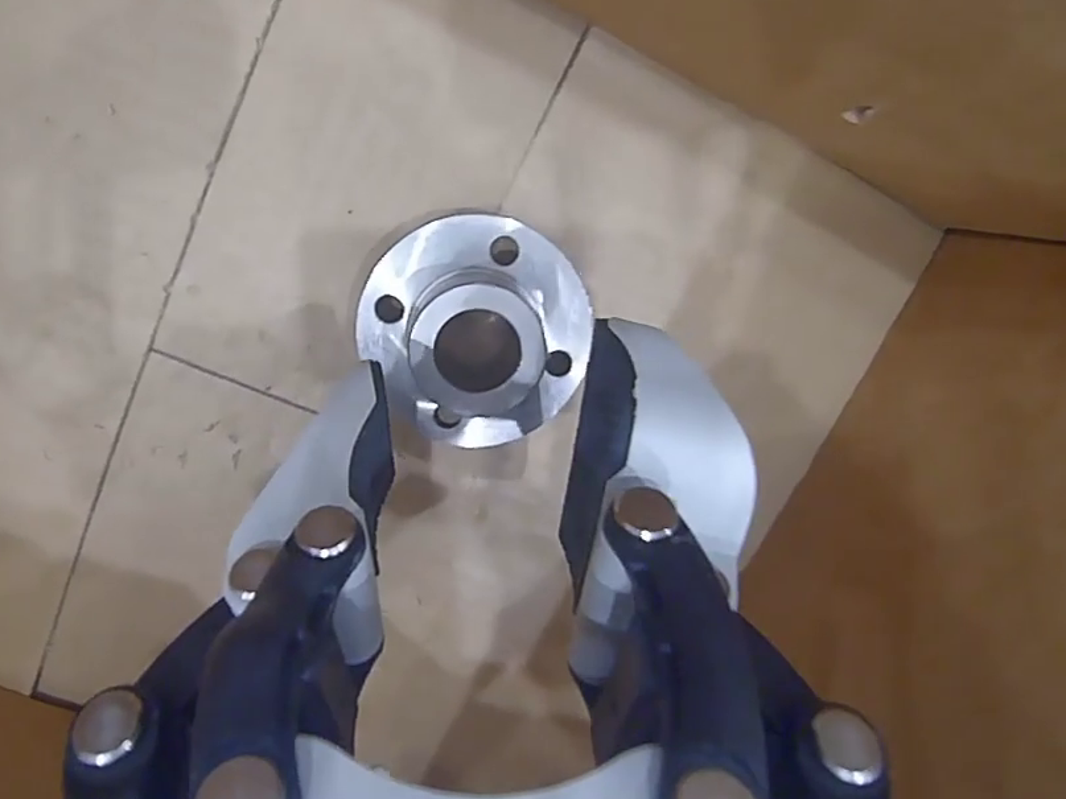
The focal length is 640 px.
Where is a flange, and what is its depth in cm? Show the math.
Position in the image: (474, 341)
Opposite edges: (419, 228), (534, 428)
Size in the image = √((534 - 419)² + (428 - 228)²) = 231 px
Physical size ≈ 5.1 cm
Depth = focal length · physical size / size in the image = 640 · 5.1 / 231 = 14.1 cm
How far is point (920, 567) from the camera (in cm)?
13.4
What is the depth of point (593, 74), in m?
0.137
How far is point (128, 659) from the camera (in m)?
0.166
